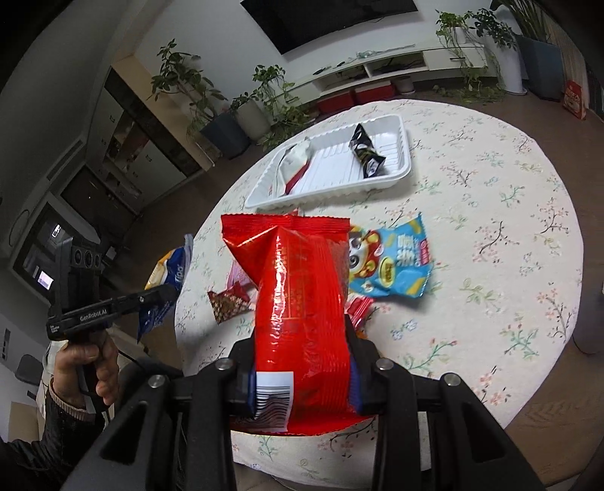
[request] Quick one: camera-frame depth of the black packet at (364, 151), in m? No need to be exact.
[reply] That's 0.28 meters.
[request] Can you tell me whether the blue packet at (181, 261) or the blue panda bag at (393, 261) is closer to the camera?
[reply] The blue panda bag is nearer the lens.
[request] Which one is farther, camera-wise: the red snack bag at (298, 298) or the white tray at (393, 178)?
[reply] The white tray, I'd say.
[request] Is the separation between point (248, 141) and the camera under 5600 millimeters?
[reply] Yes.
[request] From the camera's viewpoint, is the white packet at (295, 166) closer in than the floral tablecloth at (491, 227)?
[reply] No.
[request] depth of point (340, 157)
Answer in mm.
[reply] 370 millimeters, roughly.
